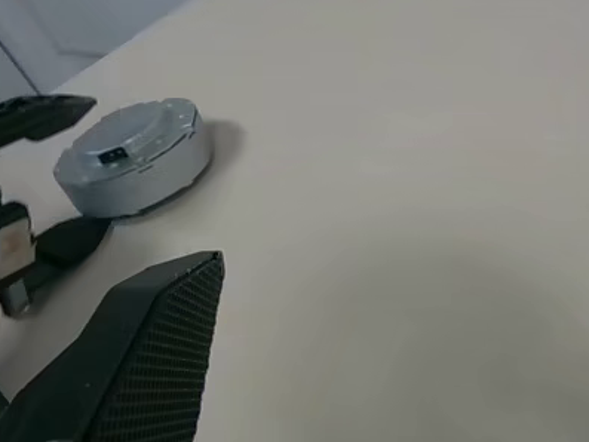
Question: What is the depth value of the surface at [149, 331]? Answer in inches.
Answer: 2.8 in.

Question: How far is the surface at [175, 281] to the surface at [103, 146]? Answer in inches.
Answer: 11.0 in.

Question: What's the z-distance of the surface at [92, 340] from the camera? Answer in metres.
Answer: 0.070 m.

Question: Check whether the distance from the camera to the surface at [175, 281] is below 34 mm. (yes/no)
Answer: No.

